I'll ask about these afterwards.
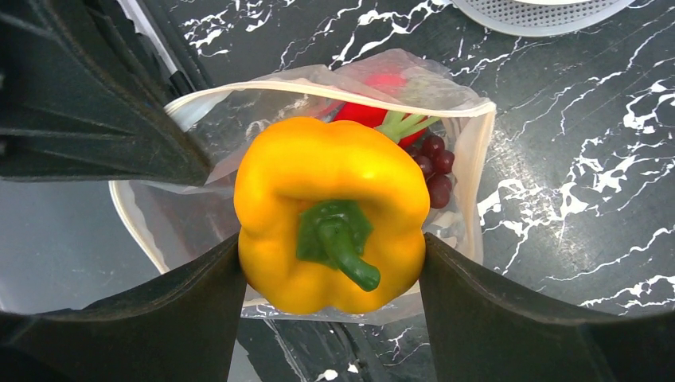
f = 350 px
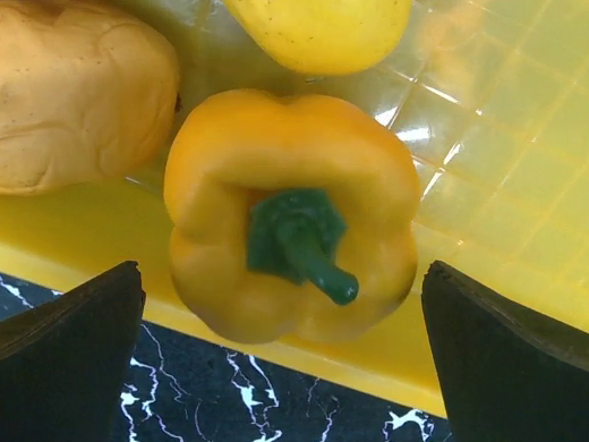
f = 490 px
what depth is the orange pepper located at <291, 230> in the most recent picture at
~12.5 cm.
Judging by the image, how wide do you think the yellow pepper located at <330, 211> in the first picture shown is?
~6.2 cm.
